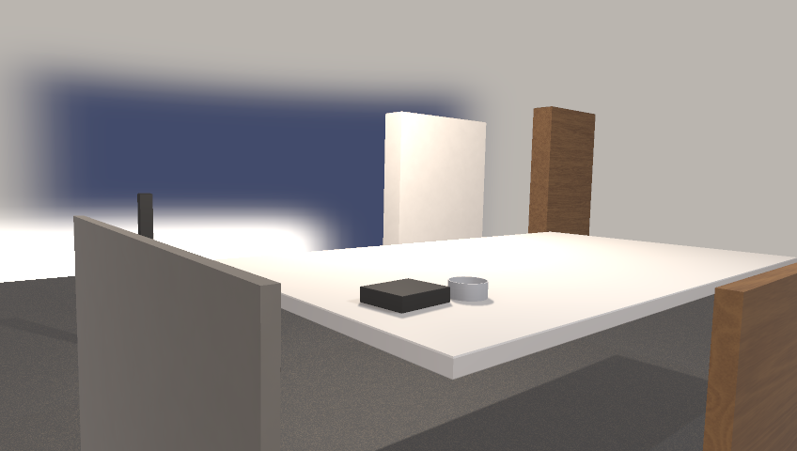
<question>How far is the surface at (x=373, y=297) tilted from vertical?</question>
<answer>0°</answer>
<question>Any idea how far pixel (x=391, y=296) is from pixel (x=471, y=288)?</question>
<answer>164 mm</answer>
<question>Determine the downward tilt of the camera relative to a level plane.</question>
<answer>5°</answer>
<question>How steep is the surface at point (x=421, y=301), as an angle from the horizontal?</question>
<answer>90°</answer>
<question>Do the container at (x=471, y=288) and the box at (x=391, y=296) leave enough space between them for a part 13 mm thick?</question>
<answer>Yep</answer>
